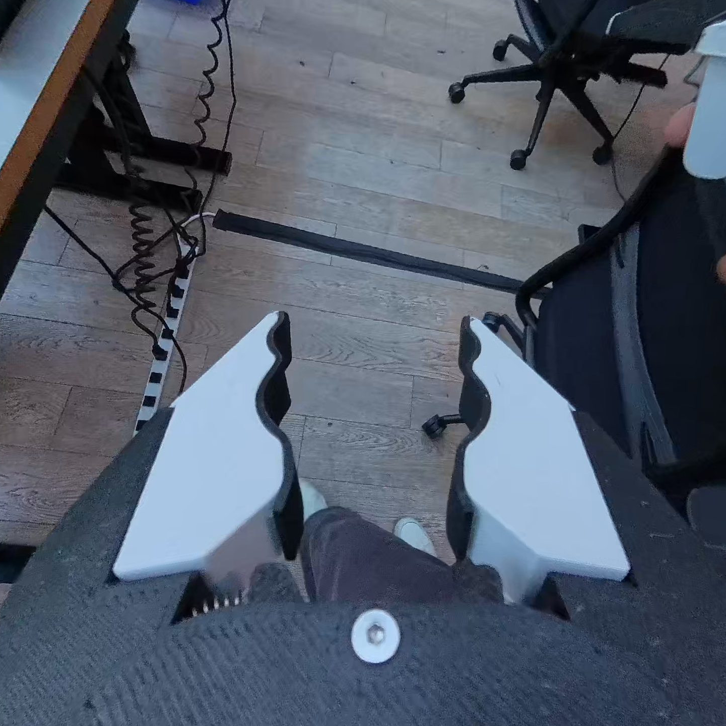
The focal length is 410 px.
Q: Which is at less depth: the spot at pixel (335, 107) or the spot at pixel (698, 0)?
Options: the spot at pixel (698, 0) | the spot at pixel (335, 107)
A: the spot at pixel (698, 0)
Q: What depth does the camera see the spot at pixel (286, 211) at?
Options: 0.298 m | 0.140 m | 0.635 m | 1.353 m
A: 1.353 m
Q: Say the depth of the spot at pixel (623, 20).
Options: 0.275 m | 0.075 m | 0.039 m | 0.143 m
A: 0.143 m
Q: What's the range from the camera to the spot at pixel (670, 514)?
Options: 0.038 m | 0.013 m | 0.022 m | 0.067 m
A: 0.067 m
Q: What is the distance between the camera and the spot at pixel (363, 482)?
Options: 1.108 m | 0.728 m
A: 1.108 m
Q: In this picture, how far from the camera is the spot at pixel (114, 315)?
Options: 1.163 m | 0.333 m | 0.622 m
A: 1.163 m
